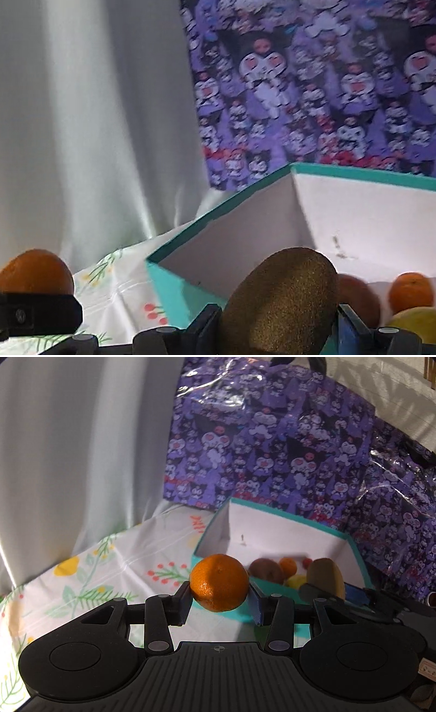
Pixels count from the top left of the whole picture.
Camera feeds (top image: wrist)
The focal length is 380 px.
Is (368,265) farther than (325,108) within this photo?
No

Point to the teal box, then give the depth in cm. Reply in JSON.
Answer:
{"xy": [189, 291], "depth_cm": 24.3}

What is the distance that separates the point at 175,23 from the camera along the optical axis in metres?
0.485

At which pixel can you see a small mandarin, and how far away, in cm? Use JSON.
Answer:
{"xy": [410, 291], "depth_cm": 28.0}

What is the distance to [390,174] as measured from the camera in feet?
1.088

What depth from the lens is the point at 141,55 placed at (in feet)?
1.543

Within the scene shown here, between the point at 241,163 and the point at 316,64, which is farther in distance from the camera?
the point at 241,163

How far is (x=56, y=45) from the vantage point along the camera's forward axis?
0.417 metres

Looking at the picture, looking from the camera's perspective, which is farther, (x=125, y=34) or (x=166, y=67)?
(x=166, y=67)

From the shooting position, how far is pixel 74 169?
18.62 inches

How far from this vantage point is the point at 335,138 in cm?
43.8

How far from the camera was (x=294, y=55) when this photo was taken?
0.424 m

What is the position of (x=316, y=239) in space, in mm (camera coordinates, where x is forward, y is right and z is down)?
(423, 113, 70)

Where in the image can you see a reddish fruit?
[359, 299]

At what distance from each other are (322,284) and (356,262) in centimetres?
29.0

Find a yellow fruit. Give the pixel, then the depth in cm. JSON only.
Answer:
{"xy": [428, 327], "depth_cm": 21.5}

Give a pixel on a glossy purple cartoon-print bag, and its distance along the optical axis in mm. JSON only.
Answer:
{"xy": [398, 56], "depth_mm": 349}

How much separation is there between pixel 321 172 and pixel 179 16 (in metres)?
0.287

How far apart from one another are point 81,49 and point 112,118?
98 mm

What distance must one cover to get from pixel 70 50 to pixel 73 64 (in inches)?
0.69

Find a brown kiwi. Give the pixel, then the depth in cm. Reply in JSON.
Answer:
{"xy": [279, 320], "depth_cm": 11.4}

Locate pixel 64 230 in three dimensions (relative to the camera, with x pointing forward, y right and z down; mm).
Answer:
(488, -212, 67)

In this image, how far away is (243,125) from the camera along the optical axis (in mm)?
504
